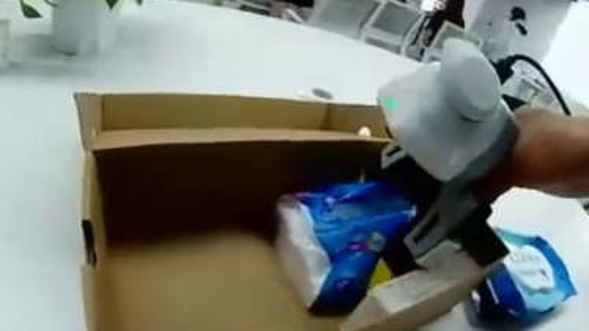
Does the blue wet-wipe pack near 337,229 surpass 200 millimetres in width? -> No
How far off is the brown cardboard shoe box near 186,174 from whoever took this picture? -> 23.7 centimetres.
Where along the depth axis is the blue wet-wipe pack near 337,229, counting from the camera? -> It's about 25.7 centimetres away.
